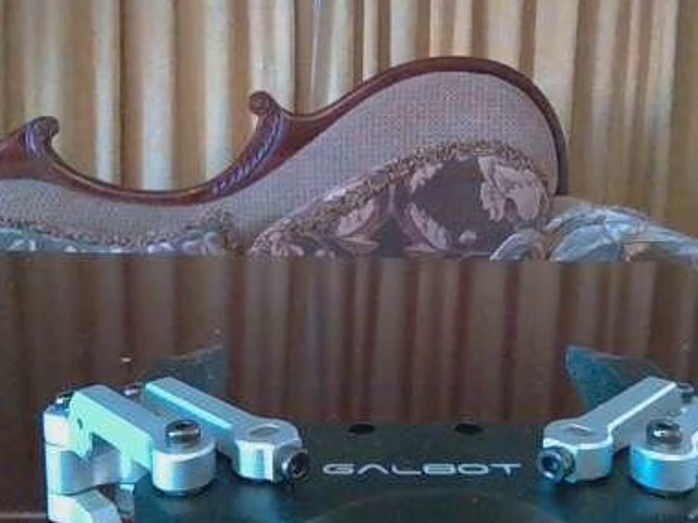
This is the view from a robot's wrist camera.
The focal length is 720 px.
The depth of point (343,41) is 2.277 metres.
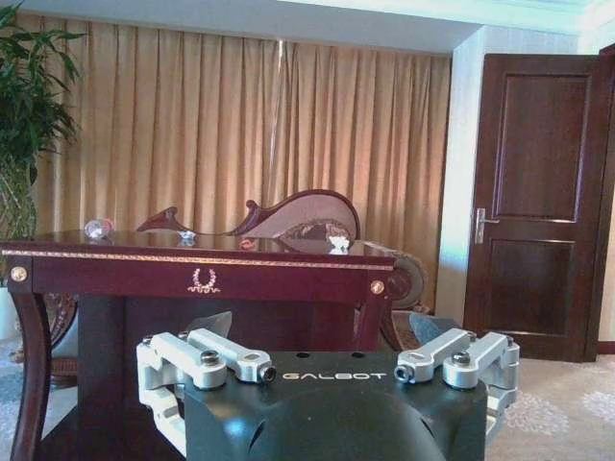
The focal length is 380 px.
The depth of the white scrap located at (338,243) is 1.358 metres.
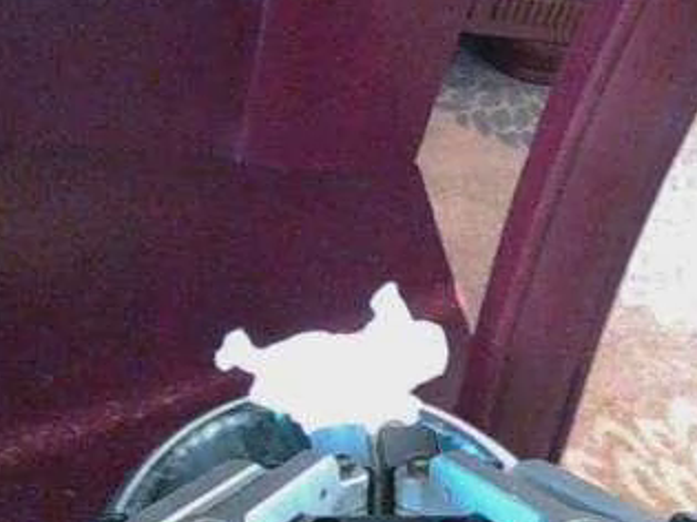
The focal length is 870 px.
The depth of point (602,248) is 0.482 metres.
